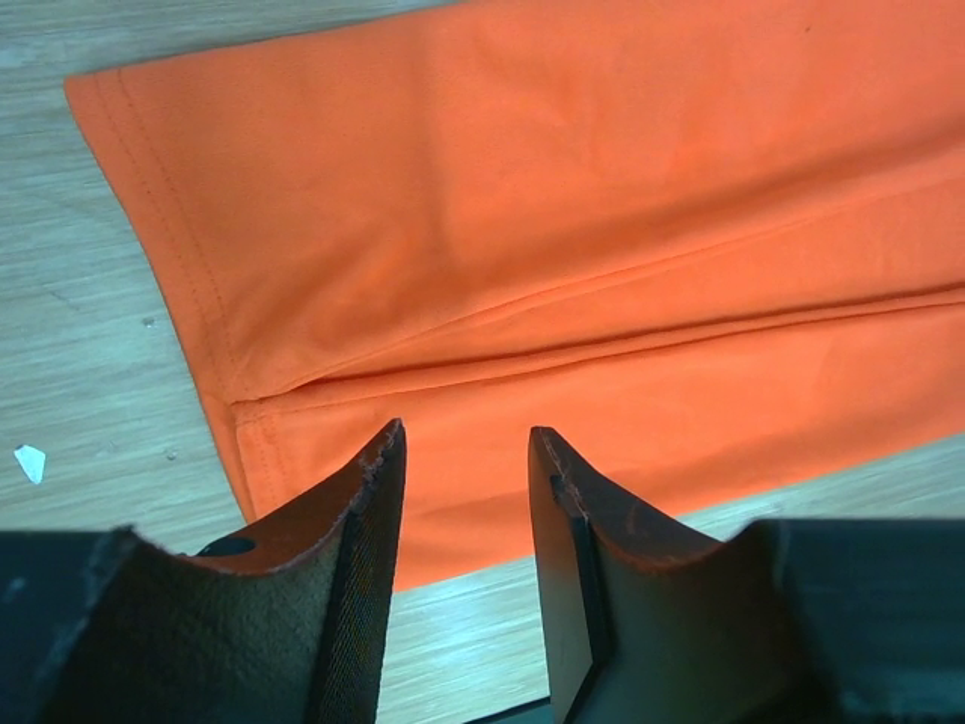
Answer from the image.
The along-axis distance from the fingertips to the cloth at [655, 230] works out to 11 centimeters.
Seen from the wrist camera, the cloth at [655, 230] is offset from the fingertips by 7 centimeters to the right.
